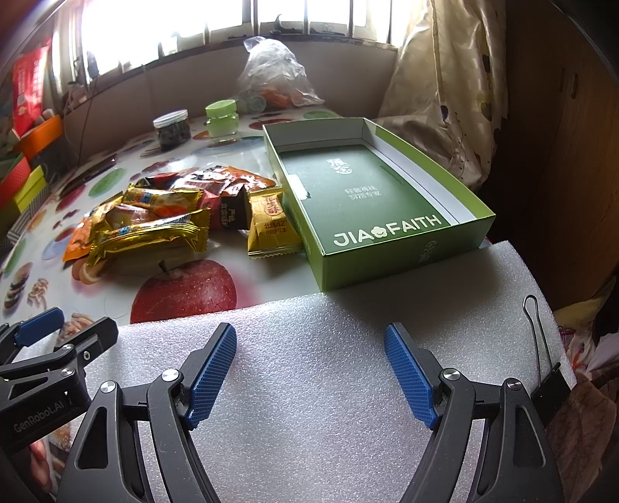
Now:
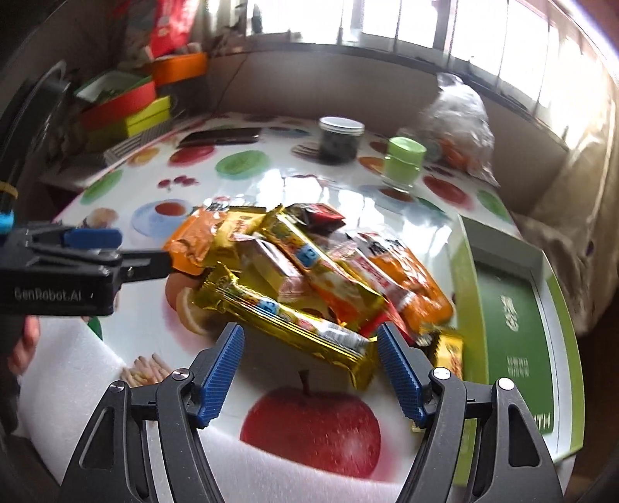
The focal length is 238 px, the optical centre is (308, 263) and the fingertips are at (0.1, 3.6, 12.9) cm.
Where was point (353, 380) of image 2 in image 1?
[192, 245]
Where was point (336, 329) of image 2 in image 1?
[167, 220]
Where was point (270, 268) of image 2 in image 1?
[125, 214]
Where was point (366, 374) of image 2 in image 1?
[202, 238]
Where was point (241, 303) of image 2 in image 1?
[110, 238]
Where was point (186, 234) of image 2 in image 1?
[77, 237]
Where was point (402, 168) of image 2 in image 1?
[220, 123]
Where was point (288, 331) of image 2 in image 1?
[137, 235]
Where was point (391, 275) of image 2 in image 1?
[211, 180]
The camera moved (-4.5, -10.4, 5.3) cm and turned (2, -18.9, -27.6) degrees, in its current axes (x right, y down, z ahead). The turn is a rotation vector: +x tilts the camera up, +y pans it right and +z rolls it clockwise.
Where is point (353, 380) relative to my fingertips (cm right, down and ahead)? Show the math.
Same point in image 1: (192, 245)
Lens distortion: too large to triangulate
Estimated depth: about 13.0 cm
Right of the camera: about 2.7 cm
Down from the camera: about 7.0 cm
Offset = (right, down, depth) - fingertips = (2.7, 7.0, 13.0) - (0.1, 3.6, 12.9) = (2.6, 3.4, 0.1) cm
Between the fingers? no
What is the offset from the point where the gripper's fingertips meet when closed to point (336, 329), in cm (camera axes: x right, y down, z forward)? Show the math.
Same point in image 1: (167, 220)
Lens distortion: too large to triangulate
Estimated depth: about 13.8 cm
Right of the camera = (x - centre x) * depth / focal length = (336 - 308) * 13.8 / 238 = 1.6 cm
Down from the camera = (y - centre y) * depth / focal length = (329 - 263) * 13.8 / 238 = 3.8 cm
Offset = (right, down, depth) - fingertips = (1.6, 3.8, 13.8) - (0.1, 3.6, 12.9) = (1.5, 0.2, 0.9) cm
Between the fingers? maybe
